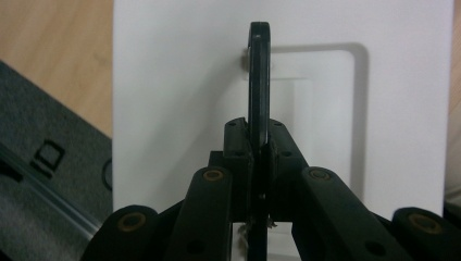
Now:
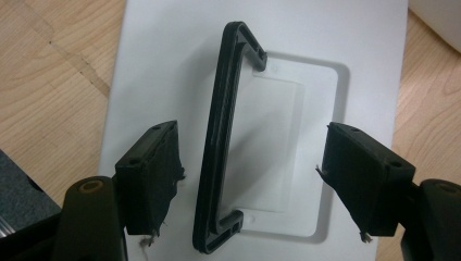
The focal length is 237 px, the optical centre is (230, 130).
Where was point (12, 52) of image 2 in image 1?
[109, 89]
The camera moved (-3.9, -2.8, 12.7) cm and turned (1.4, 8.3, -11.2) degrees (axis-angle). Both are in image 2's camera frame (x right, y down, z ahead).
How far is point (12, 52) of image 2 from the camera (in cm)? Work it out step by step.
In image 1: (109, 89)
Lens distortion: small
Corrected for the turn = (109, 89) rotated by (-1.4, -8.3, 11.2) degrees = (74, 63)
Disparity in x = 74 - 12 = 62 px
Pixels from centre = 74 - 230 = -156 px
Depth = (focal length · move right - pixels from centre · move ahead) / disparity = (237 · (-3.9) - (-156) · 12.7) / 62 = (-924.3 - (-1981.2)) / 62 = 1056.9 / 62 = 17.0 cm
